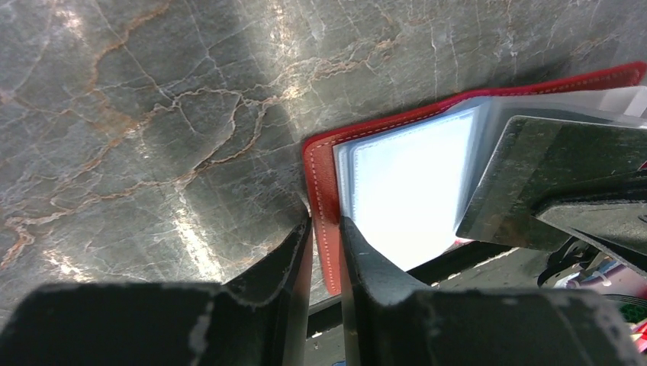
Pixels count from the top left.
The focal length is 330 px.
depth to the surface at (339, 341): 23.6 cm
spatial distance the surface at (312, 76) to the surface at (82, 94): 6.5 cm
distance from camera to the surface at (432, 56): 12.2 cm
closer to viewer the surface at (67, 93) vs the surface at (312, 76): The surface at (67, 93)
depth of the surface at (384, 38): 11.0 cm
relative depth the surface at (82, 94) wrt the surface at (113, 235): -2.9 cm
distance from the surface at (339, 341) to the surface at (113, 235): 17.4 cm
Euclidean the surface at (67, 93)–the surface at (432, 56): 11.5 cm
